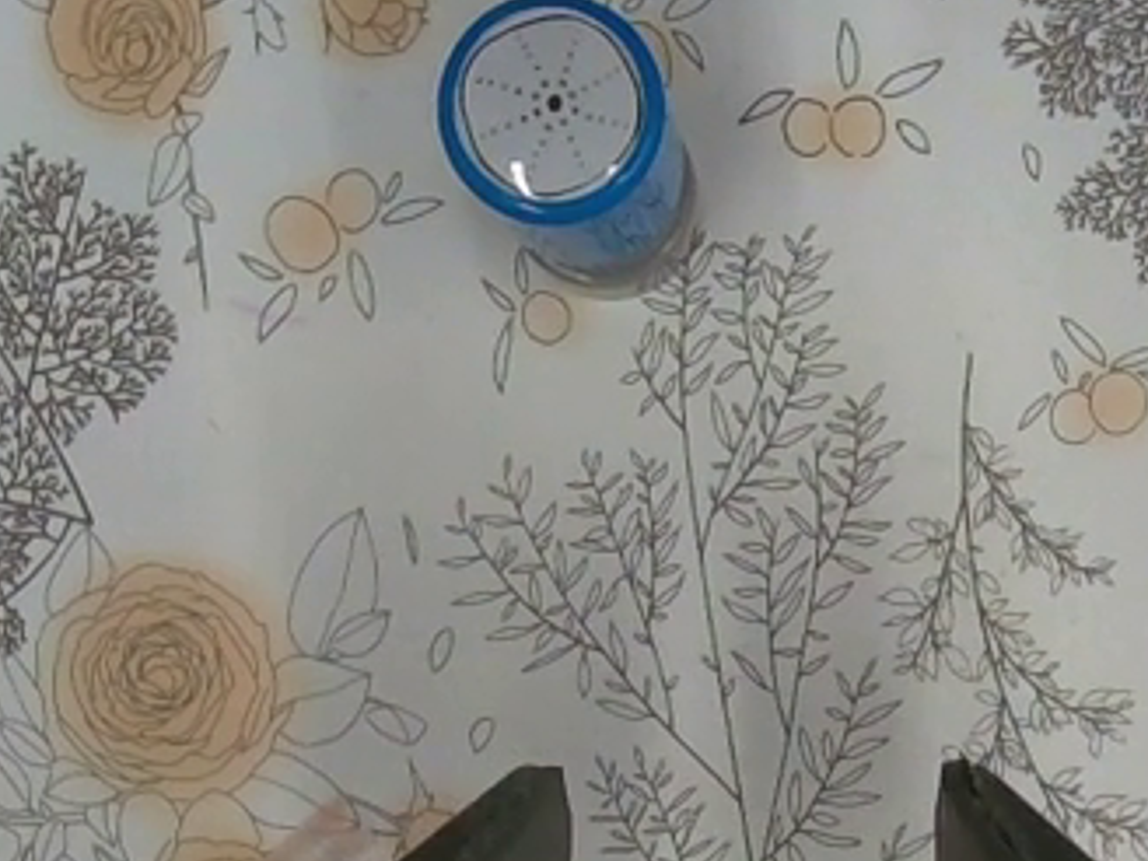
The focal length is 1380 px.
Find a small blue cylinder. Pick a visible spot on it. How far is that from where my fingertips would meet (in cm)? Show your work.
Where the fingertips would meet: pixel (748, 798), depth ≈ 14.9 cm
Small blue cylinder: pixel (561, 134), depth ≈ 16.4 cm
Forward = object depth - fingertip depth = 16.4 - 14.9 = 1.5 cm
Right of the fingertips ≈ -2.2 cm
Down from the fingertips ≈ -7.7 cm
Distance = √(forward² + right² + down²) = √(1.5² + (-2.2)² + (-7.7)²) = 8.1 cm
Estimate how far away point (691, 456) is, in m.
0.23
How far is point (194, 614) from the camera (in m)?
0.23
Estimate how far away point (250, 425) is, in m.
0.23
